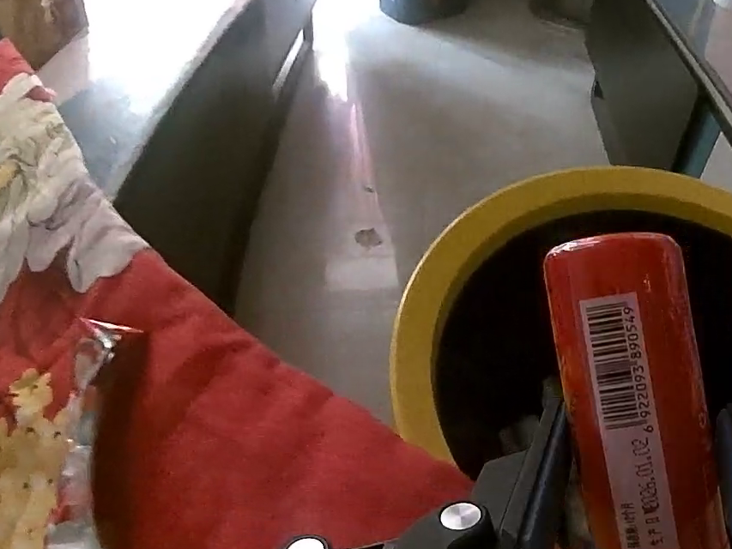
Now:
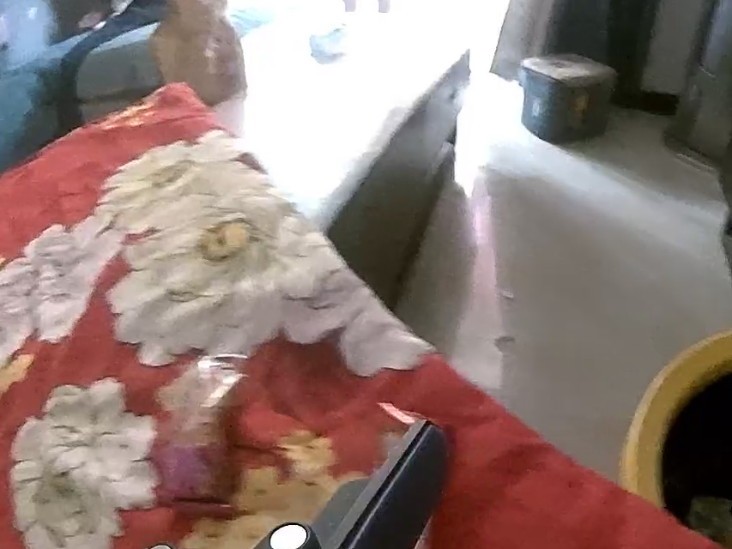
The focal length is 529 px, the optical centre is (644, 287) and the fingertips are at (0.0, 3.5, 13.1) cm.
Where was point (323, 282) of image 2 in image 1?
[62, 198]
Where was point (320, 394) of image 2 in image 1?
[48, 324]
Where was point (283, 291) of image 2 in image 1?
[29, 218]
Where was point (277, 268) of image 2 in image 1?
[31, 196]
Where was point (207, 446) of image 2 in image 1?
out of view
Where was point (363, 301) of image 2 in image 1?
[92, 207]
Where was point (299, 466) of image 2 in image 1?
[21, 412]
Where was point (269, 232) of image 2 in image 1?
[32, 160]
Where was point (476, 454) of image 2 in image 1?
[164, 365]
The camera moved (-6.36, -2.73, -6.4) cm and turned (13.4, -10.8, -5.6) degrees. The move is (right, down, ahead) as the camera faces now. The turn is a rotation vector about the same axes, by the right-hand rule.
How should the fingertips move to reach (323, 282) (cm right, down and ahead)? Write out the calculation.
Same point in image 1: (62, 198)
Lens distortion: too large to triangulate
Depth ≈ 23.9 cm
Right of the camera ≈ -16.8 cm
Down from the camera ≈ -0.3 cm
Offset = (right, down, depth) − fingertips = (-16.8, -0.3, 23.9) − (0.0, 3.5, 13.1) = (-16.8, -3.8, 10.8) cm
Would closing now pinch that exact spot? no
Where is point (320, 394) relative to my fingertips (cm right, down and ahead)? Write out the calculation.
Same point in image 1: (48, 324)
Lens distortion: too large to triangulate
Depth ≈ 20.0 cm
Right of the camera ≈ -14.5 cm
Down from the camera ≈ 4.7 cm
Offset = (right, down, depth) − fingertips = (-14.5, 4.7, 20.0) − (0.0, 3.5, 13.1) = (-14.5, 1.2, 6.9) cm
Would closing now pinch that exact spot? no
